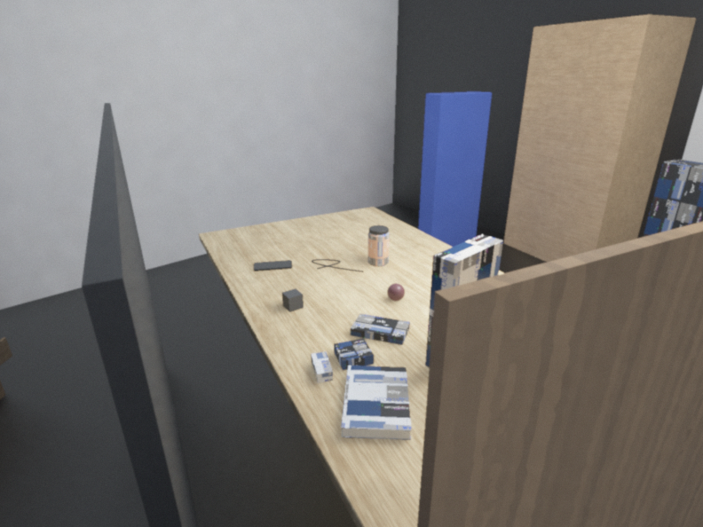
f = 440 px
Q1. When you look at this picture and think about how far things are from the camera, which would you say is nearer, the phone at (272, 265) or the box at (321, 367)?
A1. The box, I think.

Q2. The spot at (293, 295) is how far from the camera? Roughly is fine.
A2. Roughly 4 feet from the viewpoint.

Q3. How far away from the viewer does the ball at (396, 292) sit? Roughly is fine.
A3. Around 4 feet.

